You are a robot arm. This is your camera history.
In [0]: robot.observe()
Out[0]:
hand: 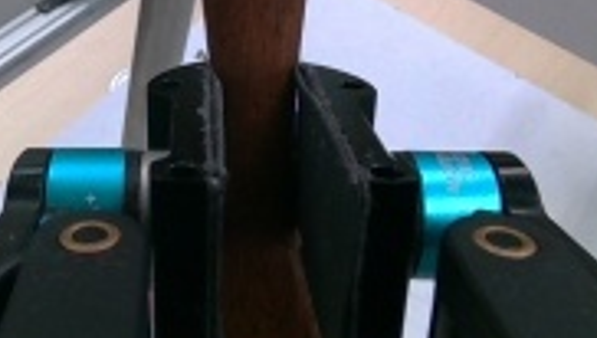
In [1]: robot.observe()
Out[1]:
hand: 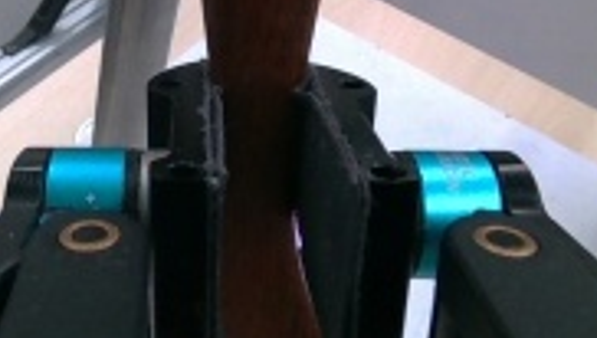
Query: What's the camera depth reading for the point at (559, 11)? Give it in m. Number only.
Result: 2.047
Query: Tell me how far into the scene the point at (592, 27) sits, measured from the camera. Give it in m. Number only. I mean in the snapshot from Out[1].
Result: 2.028
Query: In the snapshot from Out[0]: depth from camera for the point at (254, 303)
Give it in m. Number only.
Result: 0.120
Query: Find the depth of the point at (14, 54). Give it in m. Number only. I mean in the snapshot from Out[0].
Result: 1.338
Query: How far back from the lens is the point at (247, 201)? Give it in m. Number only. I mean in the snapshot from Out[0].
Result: 0.116
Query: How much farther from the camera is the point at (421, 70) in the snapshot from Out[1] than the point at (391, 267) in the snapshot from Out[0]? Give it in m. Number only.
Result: 0.585
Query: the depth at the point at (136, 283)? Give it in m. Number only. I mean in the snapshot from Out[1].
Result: 0.061
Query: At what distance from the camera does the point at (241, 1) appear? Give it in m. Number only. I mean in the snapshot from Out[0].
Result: 0.103
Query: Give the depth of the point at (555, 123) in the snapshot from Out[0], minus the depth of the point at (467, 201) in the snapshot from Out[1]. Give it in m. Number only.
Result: 0.587
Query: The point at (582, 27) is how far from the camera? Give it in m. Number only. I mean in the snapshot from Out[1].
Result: 2.015
